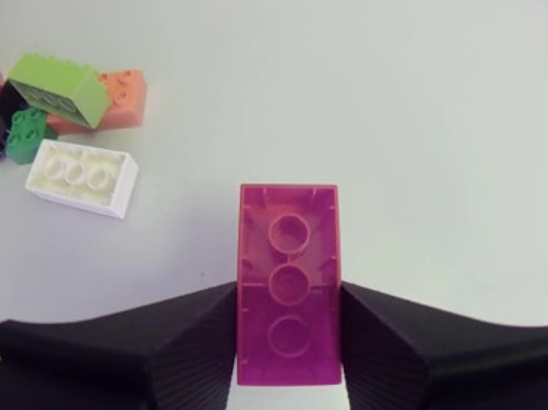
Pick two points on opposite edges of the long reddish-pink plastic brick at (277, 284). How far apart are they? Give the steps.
Actual span ≈ 3.4 cm
Edge pixels: (236, 284), (339, 284)
Span in the image = 339 − 236 = 103 px
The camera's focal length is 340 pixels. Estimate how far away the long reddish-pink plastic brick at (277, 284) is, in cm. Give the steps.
Depth = focal length × actual span ÷ span in the image = 340 × 3.4 ÷ 103 = 11.2 cm
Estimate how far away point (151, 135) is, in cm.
18.8
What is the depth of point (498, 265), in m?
0.189
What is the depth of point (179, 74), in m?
0.203
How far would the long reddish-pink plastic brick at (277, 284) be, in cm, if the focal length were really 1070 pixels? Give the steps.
Depth = focal length × actual span ÷ span in the image = 1070 × 3.4 ÷ 103 = 35.3 cm
